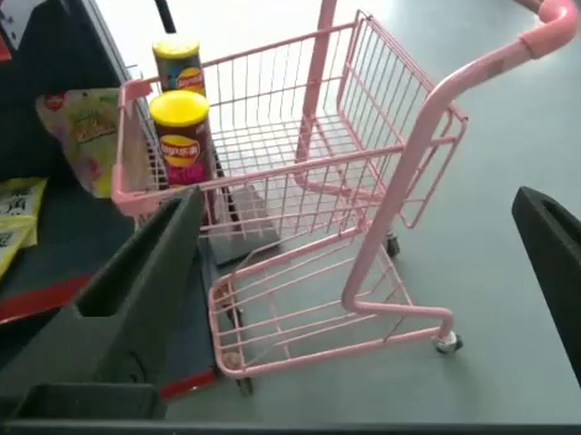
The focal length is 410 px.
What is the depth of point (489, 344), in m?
1.148
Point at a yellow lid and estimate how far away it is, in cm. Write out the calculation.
Pixel: (180, 106)
Edge pixels: (149, 108), (209, 108)
Size in pixels = 209 - 149 = 60 px
Real size ≈ 6.7 cm
Distance = focal length * real size / size in pixels = 410 * 6.7 / 60 = 45.8 cm
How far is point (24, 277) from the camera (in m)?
0.686
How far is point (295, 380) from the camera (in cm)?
106.6
